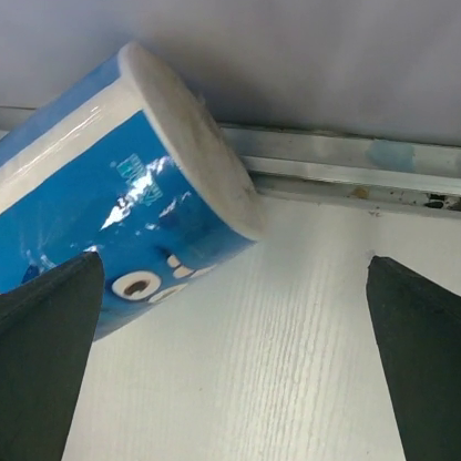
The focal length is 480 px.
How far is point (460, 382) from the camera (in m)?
0.087
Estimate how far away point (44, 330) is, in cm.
10.5
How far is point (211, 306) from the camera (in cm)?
28.6
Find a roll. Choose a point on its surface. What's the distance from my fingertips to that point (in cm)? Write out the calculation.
Where the fingertips would meet: pixel (233, 263), depth ≈ 14.9 cm
Roll: pixel (114, 180), depth ≈ 18.2 cm
Forward = object depth − fingertip depth = 18.2 − 14.9 = 3.3 cm
Right of the fingertips ≈ -4.6 cm
Down from the fingertips ≈ -2.7 cm
Distance = √(forward² + right² + down²) = √(3.3² + (-4.6)² + (-2.7)²) = 6.3 cm
